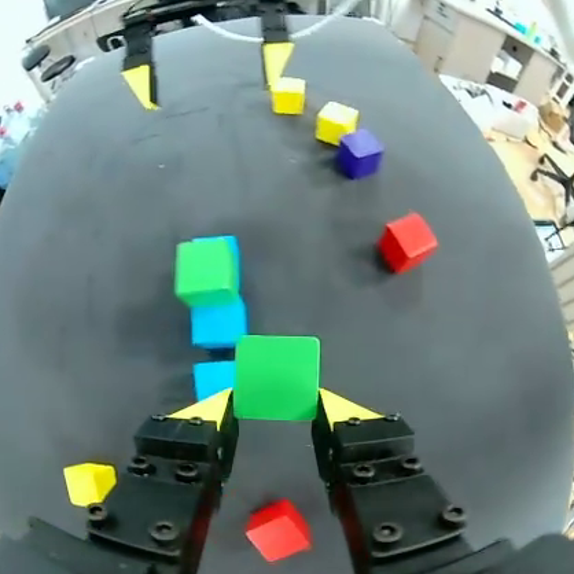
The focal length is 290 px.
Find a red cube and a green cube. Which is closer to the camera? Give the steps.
Red cube: pixel (408, 242), depth ≈ 18.9 cm
Green cube: pixel (278, 367), depth ≈ 9.8 cm
Comparison: 9.8 < 18.9
Closer to the camera: green cube
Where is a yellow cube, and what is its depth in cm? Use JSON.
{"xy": [338, 120], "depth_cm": 23.4}
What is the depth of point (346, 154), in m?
0.231
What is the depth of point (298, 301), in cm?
20.8
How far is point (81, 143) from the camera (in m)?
0.289
